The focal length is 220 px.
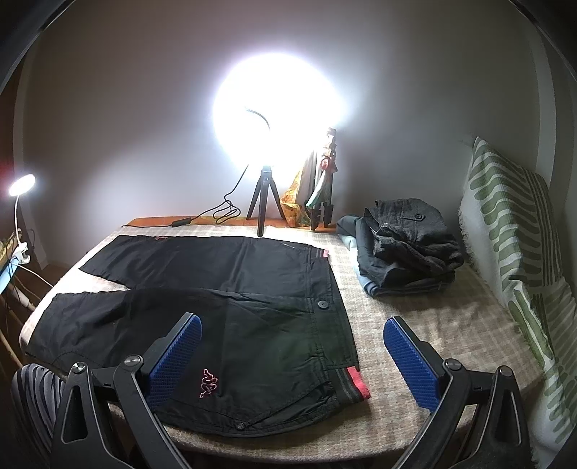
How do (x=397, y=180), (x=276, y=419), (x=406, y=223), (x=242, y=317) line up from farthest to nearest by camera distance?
(x=397, y=180), (x=406, y=223), (x=242, y=317), (x=276, y=419)

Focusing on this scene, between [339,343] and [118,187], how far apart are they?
2.658 feet

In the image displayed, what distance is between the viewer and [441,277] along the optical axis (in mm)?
385

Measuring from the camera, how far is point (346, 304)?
0.38 metres

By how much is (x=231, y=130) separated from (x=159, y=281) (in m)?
0.43

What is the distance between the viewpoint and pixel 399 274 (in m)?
0.38

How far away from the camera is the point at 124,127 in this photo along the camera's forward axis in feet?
1.60

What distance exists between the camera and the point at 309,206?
0.60 m

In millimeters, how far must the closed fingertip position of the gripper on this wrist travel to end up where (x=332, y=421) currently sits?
185

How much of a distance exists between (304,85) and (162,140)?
444 mm

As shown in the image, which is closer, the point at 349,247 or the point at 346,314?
the point at 346,314

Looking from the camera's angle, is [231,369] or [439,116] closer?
[231,369]

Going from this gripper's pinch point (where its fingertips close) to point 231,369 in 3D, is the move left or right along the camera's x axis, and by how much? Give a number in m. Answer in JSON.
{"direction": "left", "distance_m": 0.075}

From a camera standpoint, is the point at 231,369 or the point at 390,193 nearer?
the point at 231,369

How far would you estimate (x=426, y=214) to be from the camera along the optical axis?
0.47 metres

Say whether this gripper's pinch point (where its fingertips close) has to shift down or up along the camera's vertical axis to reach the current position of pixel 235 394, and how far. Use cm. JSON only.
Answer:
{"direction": "down", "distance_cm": 13.6}

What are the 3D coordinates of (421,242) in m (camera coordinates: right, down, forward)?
(0.265, -0.012, 0.396)

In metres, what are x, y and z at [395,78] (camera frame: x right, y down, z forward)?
(0.318, -0.509, 0.470)

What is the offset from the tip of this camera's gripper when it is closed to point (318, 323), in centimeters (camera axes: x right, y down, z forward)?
(4.5, 8.0, 20.4)

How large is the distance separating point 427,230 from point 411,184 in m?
0.31

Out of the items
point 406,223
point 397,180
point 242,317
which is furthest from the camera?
point 397,180

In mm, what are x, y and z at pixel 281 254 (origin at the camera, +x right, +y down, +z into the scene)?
(-17, 13, 508)

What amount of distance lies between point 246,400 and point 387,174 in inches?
27.20

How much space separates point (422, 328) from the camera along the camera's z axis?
32.8cm

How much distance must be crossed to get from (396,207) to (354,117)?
28.8 cm

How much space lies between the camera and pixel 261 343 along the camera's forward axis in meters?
0.29

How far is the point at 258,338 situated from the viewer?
29.9 centimetres
